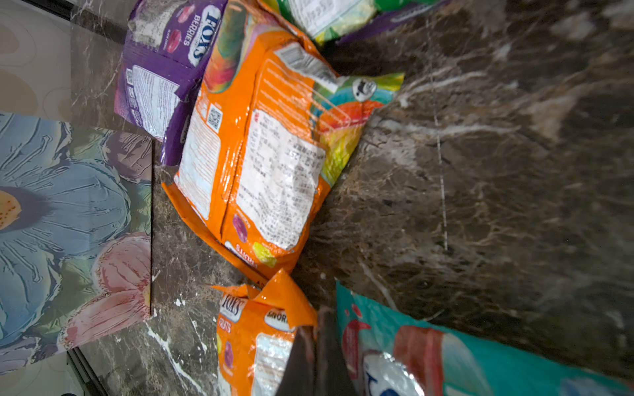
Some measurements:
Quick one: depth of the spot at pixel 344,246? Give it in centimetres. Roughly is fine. 13 cm
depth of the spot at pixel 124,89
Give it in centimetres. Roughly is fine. 21 cm
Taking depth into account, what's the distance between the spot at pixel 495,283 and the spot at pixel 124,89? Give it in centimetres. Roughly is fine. 31 cm
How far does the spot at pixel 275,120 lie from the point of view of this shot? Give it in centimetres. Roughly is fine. 10 cm
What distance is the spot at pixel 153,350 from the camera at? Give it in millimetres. 274 mm
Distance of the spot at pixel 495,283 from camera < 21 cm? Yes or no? Yes
